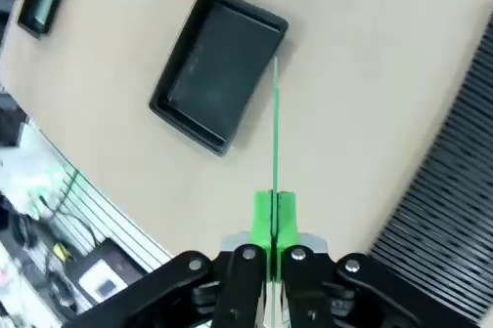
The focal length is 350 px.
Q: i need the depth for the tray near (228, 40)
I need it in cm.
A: 46.9cm
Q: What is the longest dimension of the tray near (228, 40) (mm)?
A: 190mm
